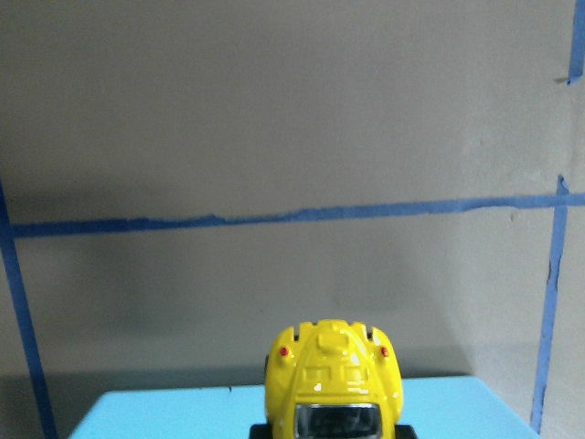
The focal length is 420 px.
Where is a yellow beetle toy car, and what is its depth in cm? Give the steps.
Position in the image: (334, 381)
Opposite edges: (265, 379), (400, 379)
Size in pixels = 400 − 265 = 135 px
Physical size ≈ 4.7 cm
Distance = focal length × physical size ÷ size in pixels = 420 × 4.7 ÷ 135 = 14.6 cm
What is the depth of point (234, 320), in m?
0.313
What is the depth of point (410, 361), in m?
0.332
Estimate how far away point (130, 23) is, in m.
0.262
